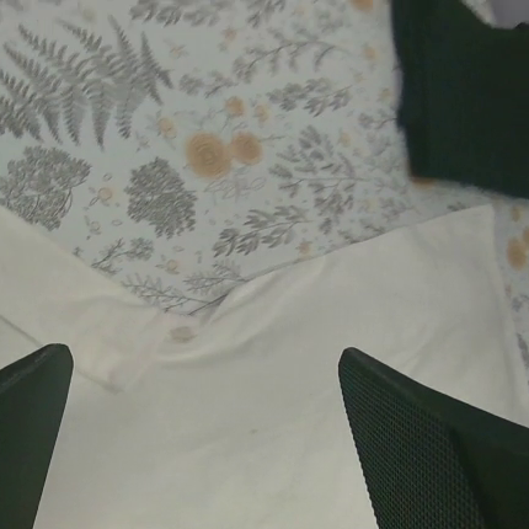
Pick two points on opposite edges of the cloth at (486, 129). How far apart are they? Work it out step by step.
Real span ≈ 19.3 cm
Edge pixels: (484, 187), (490, 26)
Span in pixels = √((490 − 484)² + (187 − 26)²) = 161 px
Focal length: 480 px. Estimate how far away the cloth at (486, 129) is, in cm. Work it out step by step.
Depth = focal length × real span ÷ span in pixels = 480 × 19.3 ÷ 161 = 57.5 cm
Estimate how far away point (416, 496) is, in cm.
9.5
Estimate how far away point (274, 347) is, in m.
0.40
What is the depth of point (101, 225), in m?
0.35
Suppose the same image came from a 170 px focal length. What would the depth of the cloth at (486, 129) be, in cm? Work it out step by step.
Depth = focal length × real span ÷ span in pixels = 170 × 19.3 ÷ 161 = 20.4 cm
